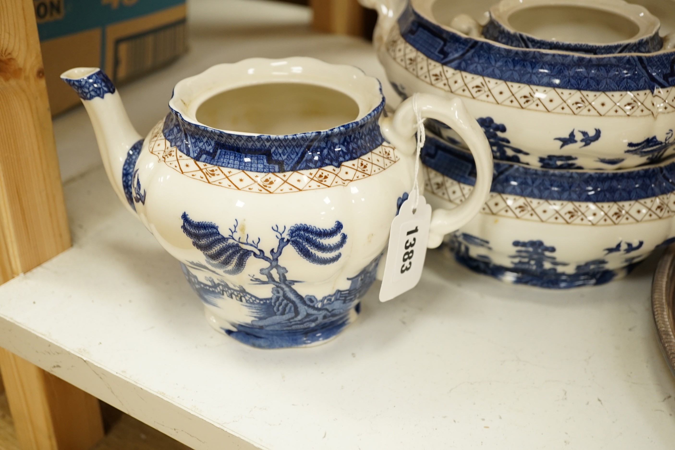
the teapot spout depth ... 22.2 inches.
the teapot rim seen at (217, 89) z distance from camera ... 22.9 inches.
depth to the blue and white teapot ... 20.0 inches.
